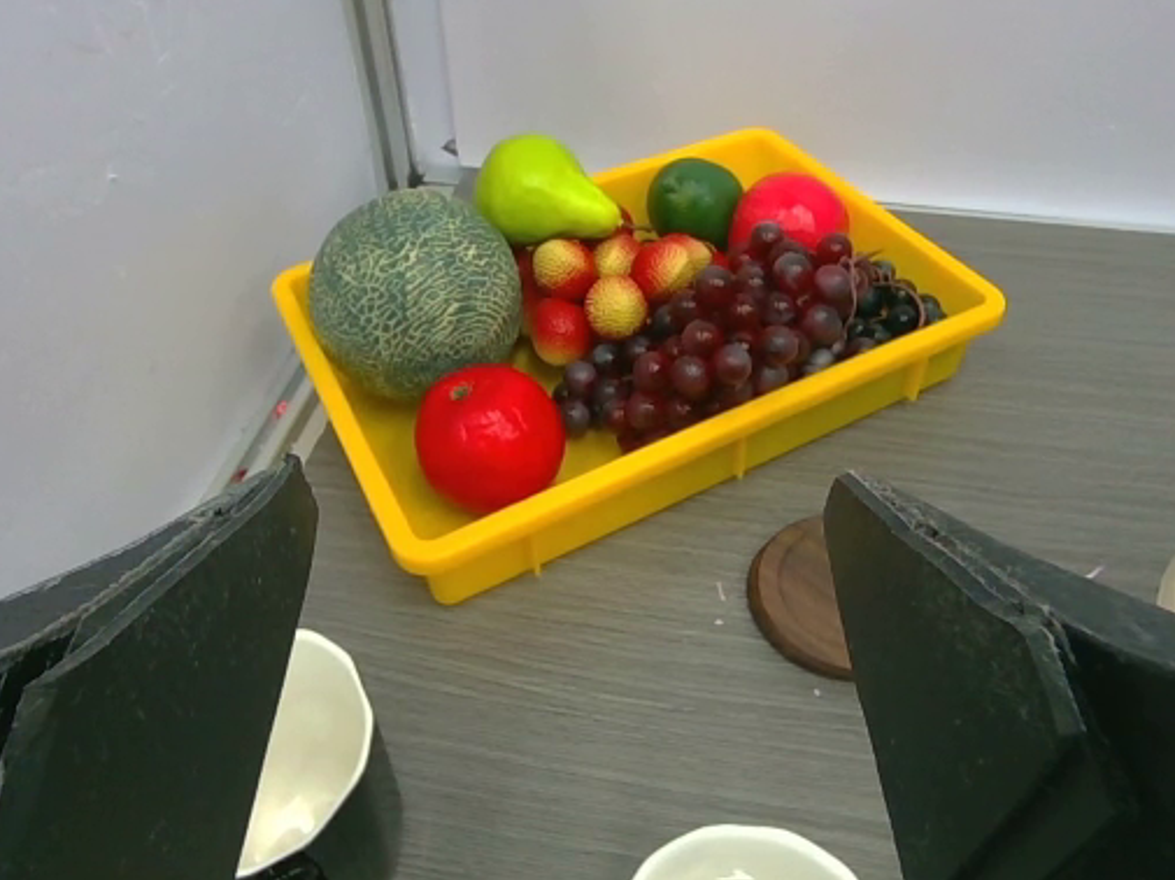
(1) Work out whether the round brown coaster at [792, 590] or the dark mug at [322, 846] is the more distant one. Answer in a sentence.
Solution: Of the round brown coaster at [792, 590] and the dark mug at [322, 846], the camera is farther from the round brown coaster.
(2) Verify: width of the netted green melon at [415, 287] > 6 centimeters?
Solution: yes
